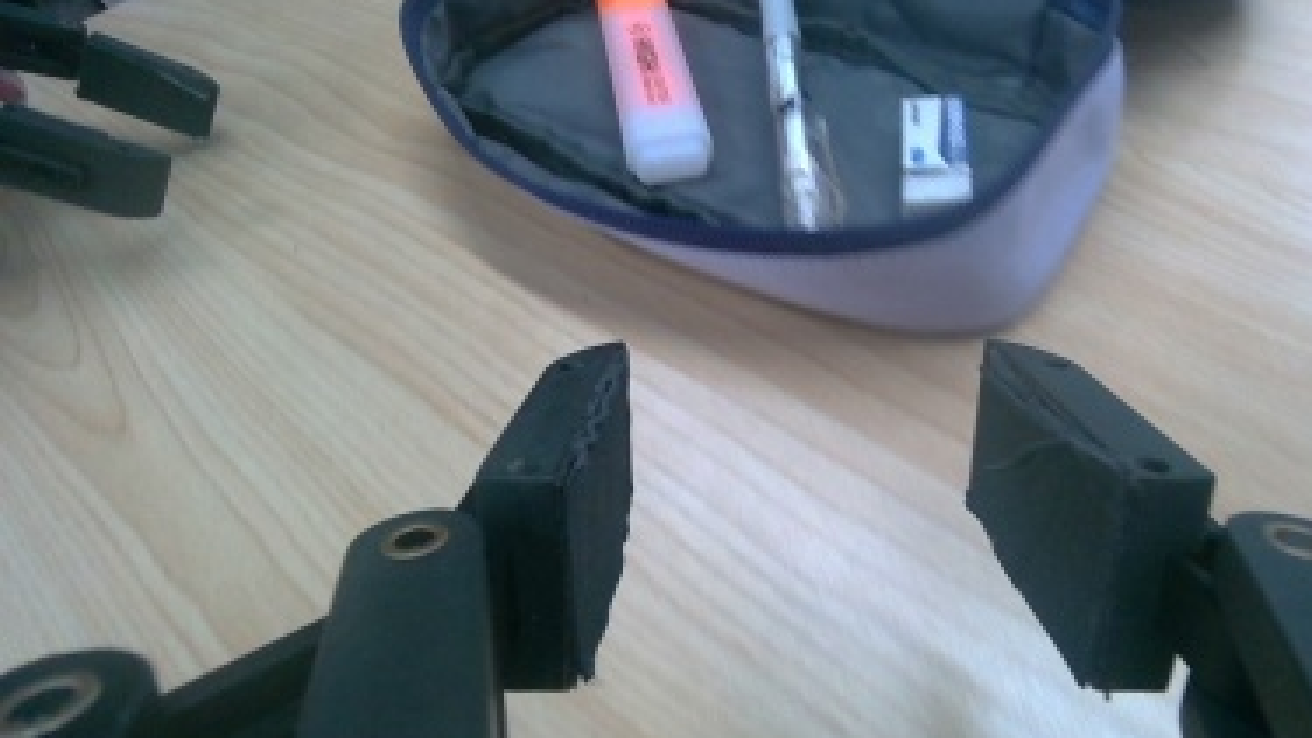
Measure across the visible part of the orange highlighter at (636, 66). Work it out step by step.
True span ~ 2.3 cm
Edge pixels: (611, 72), (683, 57)
Apparent span = sqrt((683 - 611)**2 + (72 - 57)**2) = 74 px
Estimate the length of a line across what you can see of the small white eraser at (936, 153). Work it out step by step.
True span ~ 1.7 cm
Edge pixels: (900, 153), (967, 153)
Apparent span = 967 - 900 = 67 px
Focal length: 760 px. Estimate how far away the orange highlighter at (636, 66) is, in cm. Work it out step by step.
Distance from the camera = focal length * true span / apparent span = 760 * 2.3 / 74 = 23.6 cm
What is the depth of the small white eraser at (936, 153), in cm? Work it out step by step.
Distance from the camera = focal length * true span / apparent span = 760 * 1.7 / 67 = 19.3 cm
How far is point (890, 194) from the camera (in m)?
0.207
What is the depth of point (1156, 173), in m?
0.210
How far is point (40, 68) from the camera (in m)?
0.265
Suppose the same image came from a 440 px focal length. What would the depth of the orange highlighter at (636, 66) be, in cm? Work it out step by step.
Distance from the camera = focal length * true span / apparent span = 440 * 2.3 / 74 = 13.7 cm
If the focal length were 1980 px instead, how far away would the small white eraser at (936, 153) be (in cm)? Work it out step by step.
Distance from the camera = focal length * true span / apparent span = 1980 * 1.7 / 67 = 50.2 cm
